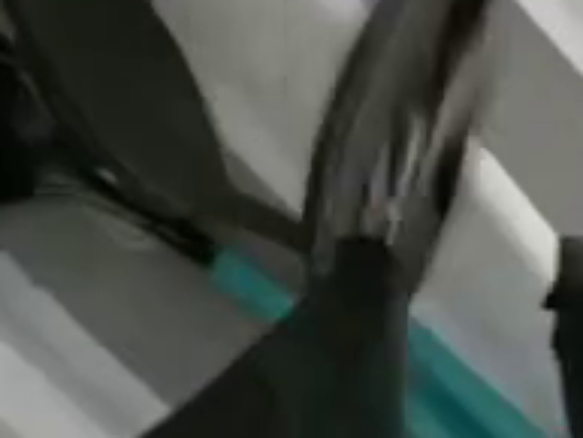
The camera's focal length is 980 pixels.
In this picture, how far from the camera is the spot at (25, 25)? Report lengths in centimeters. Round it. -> 11
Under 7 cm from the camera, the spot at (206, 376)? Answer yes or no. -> No
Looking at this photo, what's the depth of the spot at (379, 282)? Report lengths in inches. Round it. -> 4
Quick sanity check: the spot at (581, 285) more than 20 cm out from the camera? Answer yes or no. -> No
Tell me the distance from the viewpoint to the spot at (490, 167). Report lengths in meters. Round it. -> 0.16
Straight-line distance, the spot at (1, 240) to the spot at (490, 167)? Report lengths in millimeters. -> 77
